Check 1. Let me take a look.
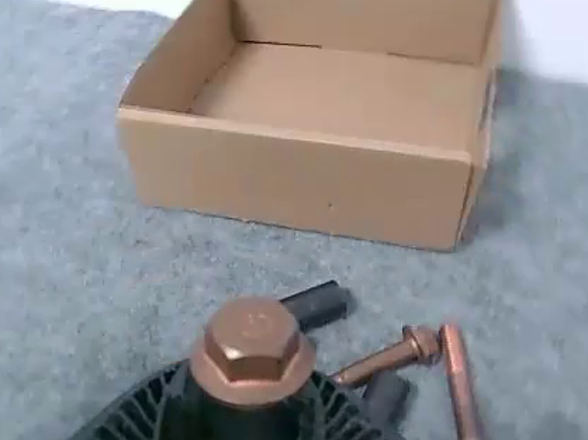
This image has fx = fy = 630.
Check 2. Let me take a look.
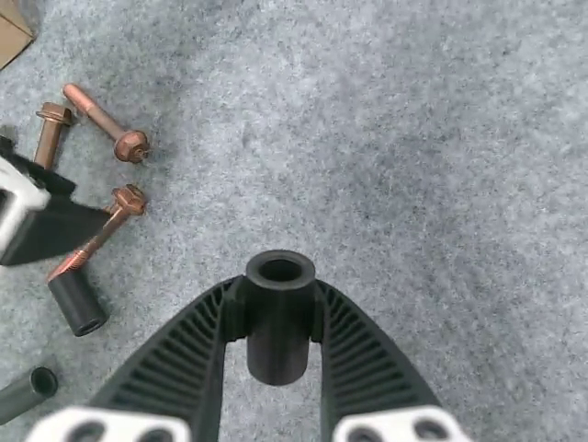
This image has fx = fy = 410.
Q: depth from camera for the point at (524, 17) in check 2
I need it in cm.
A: Roughly 22.0 cm from the viewpoint.
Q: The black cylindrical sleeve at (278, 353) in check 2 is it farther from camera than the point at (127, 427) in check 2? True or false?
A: true
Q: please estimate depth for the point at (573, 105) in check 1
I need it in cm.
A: Looks like 43.0 cm.
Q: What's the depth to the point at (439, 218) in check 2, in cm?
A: It's roughly 21.3 cm from the lens.
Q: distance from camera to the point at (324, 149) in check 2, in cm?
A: Around 23.0 cm.
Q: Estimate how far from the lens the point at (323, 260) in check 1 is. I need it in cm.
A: Its depth is about 34.7 cm.
